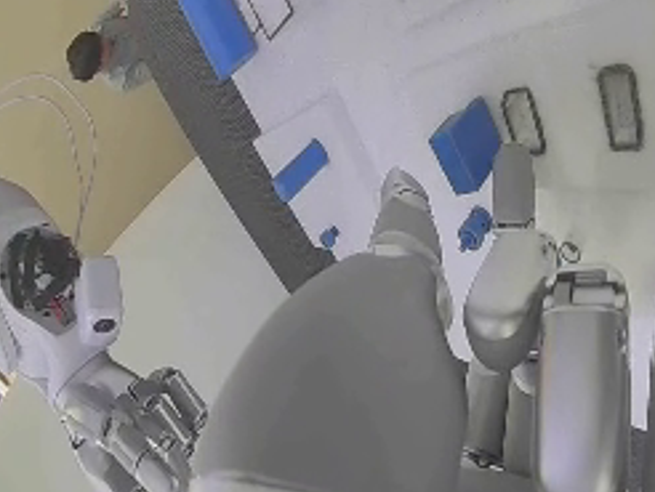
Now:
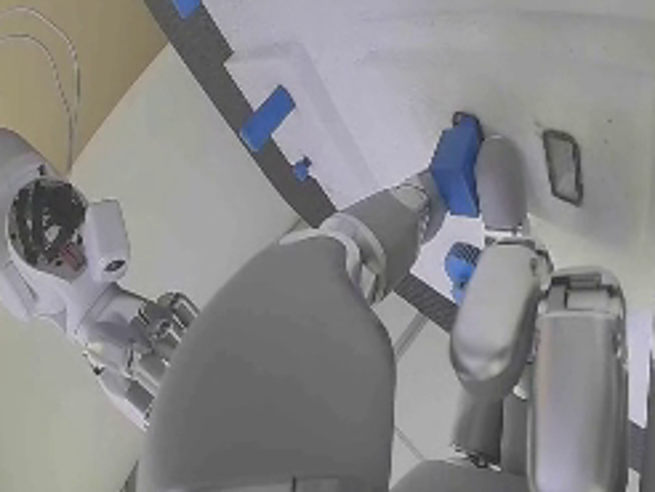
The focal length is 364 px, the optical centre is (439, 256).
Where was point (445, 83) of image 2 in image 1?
[494, 65]
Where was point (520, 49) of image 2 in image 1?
out of view
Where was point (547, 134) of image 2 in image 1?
[602, 74]
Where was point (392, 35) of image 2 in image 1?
[441, 32]
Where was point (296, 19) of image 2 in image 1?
[336, 60]
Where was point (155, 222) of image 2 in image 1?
[161, 348]
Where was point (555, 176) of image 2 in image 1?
[612, 123]
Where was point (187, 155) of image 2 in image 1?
[197, 285]
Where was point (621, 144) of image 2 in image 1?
out of view
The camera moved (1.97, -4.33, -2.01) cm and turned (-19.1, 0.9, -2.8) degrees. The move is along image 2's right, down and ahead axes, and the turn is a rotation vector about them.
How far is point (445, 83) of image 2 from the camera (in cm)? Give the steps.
Match in image 1: (494, 65)
Lens distortion: too large to triangulate
Depth ≈ 11.8 cm
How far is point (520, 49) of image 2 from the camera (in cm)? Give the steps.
Match in image 1: out of view, so can't triangulate
Depth ≈ 8.8 cm
